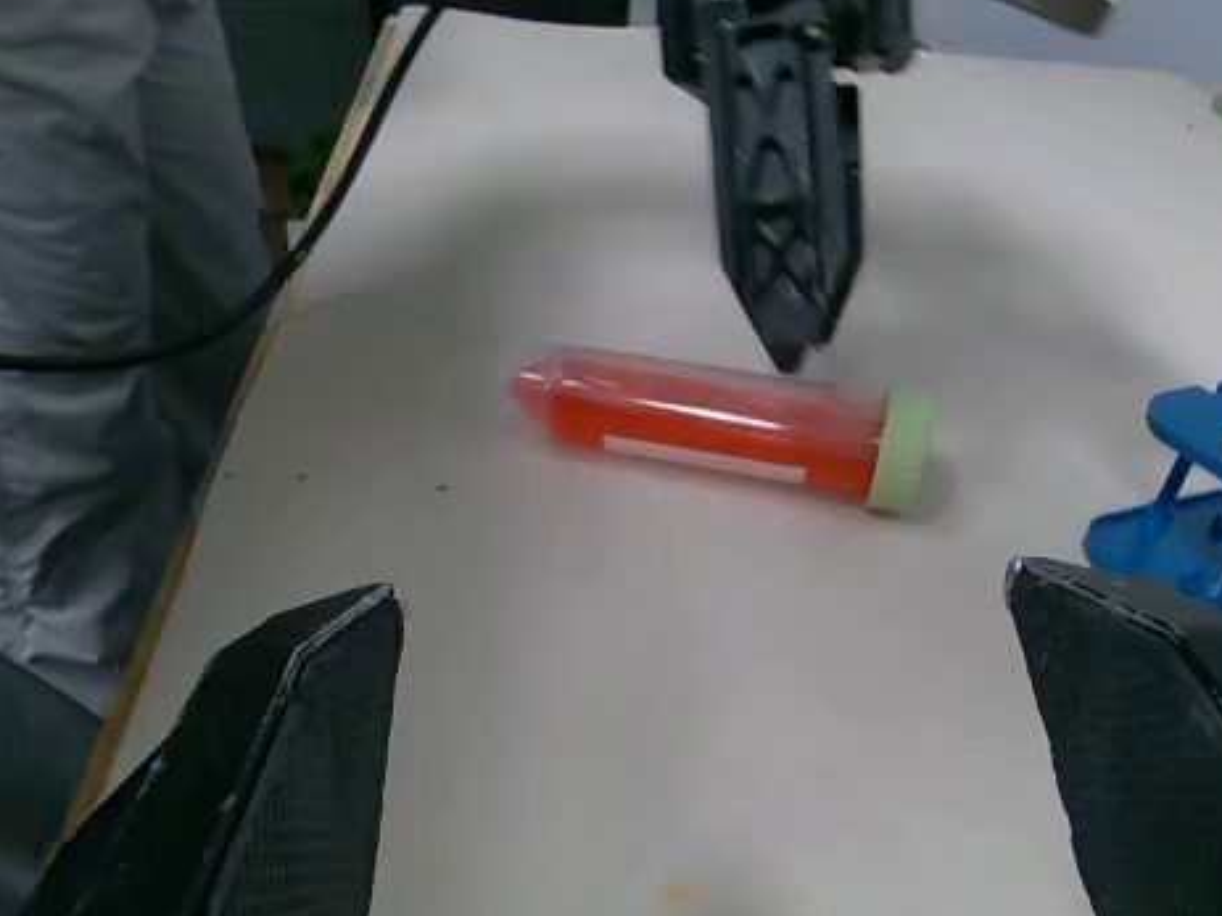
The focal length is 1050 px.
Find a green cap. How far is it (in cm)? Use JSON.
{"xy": [909, 415], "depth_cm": 25.7}
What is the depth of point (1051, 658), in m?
0.093
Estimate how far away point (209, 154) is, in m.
0.892
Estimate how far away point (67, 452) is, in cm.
85.4
